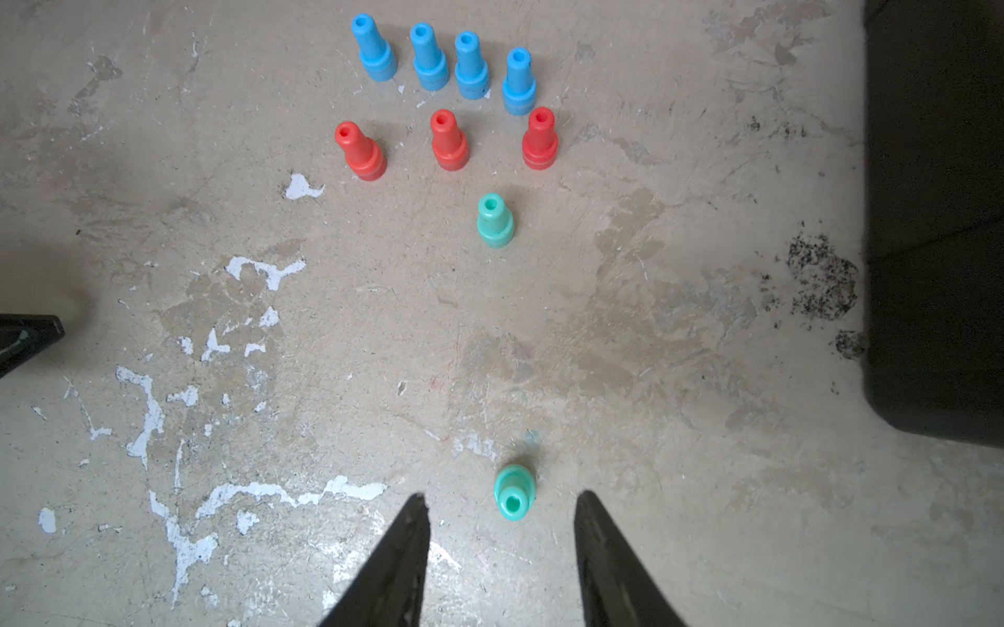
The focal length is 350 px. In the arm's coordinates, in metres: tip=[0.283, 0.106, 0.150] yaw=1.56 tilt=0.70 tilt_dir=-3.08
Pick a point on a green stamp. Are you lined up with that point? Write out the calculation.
Green stamp: at (513, 492)
Where the gripper would land if it went straight down: (514, 449)
Error right in the picture ≈ 0.000 m
Error up in the picture ≈ -0.017 m
Picture right, in the arm's axes = (cos(yaw), sin(yaw)) = (cos(1.56), sin(1.56)) = (0.011, 1.000)
Picture up, in the arm's axes = (-sin(yaw), cos(yaw)) = (-1.000, 0.011)
Move = error right × picture right + error up × picture up = 0.000 × (0.011, 1.000) + (-0.017) × (-1.000, 0.011) = (0.017, 0.000) m
Target = tip + move = (0.283, 0.106) + (0.017, 0.000) = (0.300, 0.106) m
Length of the move = √(0.017² + 0.000²) = 0.017 m
Lined up (within 0.02 m)? 0.017 < 0.02, so yes
